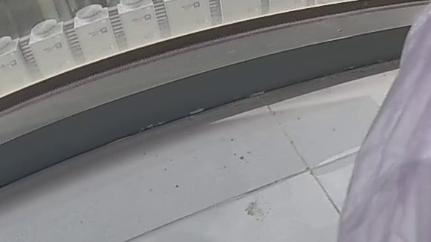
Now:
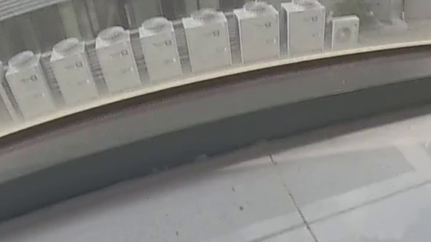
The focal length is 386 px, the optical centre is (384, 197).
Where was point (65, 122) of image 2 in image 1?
[51, 85]
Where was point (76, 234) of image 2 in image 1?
[72, 198]
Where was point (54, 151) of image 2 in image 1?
[45, 116]
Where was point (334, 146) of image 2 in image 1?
[328, 101]
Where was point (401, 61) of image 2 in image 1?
[391, 17]
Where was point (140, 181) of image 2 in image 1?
[134, 142]
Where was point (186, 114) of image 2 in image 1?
[179, 73]
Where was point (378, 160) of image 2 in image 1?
[373, 112]
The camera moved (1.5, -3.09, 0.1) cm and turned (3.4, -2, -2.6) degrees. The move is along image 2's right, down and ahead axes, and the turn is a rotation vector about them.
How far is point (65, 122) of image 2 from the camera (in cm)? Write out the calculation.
Same point in image 1: (51, 85)
Lens distortion: too large to triangulate
Depth by eye ~ 36.0 cm
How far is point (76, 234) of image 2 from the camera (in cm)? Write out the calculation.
Same point in image 1: (72, 198)
Lens distortion: too large to triangulate
Depth by eye ~ 32.2 cm
